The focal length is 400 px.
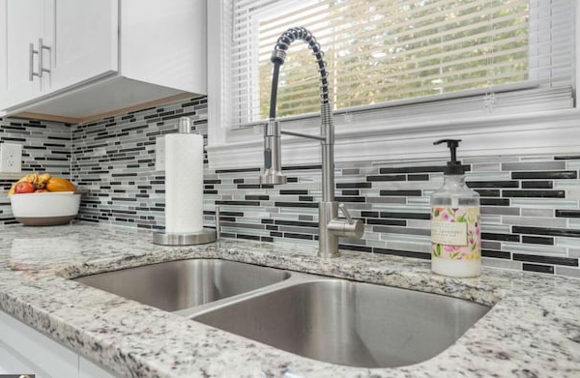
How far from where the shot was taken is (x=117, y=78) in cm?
121

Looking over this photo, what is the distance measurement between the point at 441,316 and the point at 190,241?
75 centimetres

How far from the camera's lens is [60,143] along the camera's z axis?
2.07m

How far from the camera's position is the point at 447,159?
0.92m

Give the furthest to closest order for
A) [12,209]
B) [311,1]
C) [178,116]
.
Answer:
1. [12,209]
2. [178,116]
3. [311,1]

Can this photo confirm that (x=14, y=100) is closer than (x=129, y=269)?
No

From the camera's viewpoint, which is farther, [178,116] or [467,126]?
[178,116]

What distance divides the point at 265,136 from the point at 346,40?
0.44 m

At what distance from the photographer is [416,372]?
39 cm

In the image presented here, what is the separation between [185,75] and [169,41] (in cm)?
12

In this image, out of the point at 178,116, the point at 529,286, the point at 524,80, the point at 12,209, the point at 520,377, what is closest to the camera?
the point at 520,377

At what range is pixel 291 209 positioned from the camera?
1.20 meters

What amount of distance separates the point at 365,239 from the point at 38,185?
4.84 feet

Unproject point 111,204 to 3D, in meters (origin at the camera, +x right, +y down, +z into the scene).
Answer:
(-0.85, 0.07, 1.87)

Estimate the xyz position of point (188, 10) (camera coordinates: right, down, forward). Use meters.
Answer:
(-0.35, -0.62, 1.38)

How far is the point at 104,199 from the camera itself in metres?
1.91

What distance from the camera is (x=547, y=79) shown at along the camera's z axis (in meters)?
0.84

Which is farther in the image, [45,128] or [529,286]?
[45,128]

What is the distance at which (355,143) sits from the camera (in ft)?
3.50

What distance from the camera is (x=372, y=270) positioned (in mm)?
853

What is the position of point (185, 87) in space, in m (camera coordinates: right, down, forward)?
(-0.36, -0.35, 1.36)

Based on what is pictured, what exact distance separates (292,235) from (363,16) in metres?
0.66

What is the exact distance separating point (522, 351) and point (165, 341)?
0.41 meters
